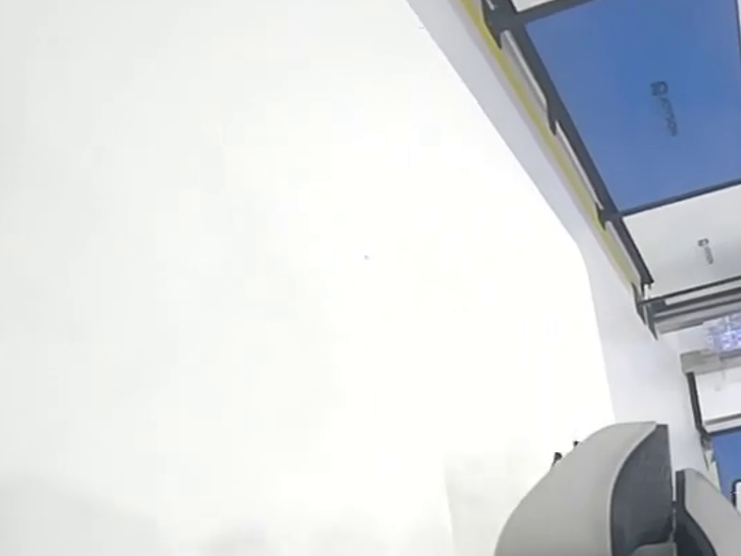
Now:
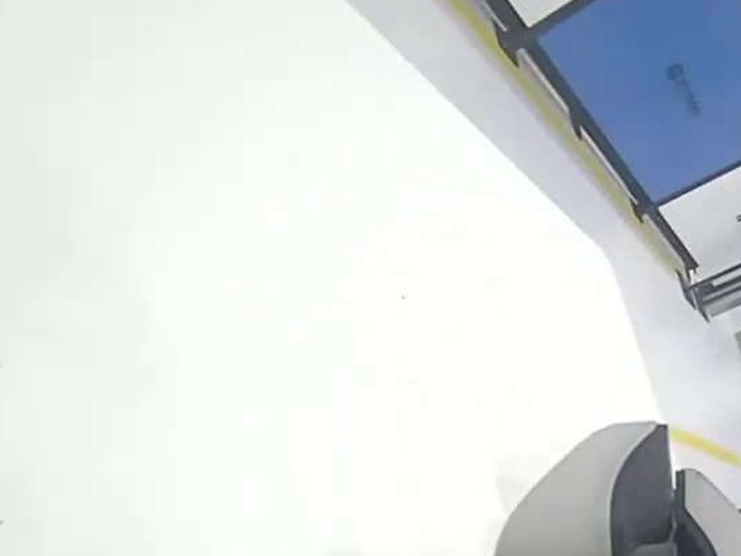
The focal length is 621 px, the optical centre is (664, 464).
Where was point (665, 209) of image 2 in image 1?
[629, 220]
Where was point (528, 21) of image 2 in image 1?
[519, 5]
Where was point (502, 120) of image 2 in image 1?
[477, 100]
